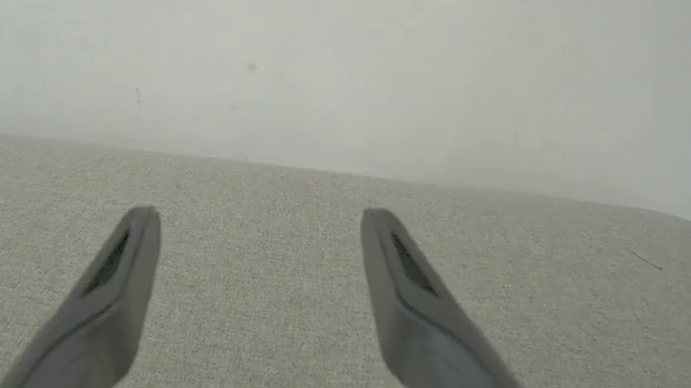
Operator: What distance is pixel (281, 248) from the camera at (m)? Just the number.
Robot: 0.343
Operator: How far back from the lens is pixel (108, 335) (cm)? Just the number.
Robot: 7.8
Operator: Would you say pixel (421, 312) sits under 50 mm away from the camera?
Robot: no
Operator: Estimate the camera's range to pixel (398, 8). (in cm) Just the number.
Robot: 49.5
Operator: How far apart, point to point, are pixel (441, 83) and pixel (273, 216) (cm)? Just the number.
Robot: 24.4
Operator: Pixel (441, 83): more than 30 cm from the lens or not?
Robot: yes
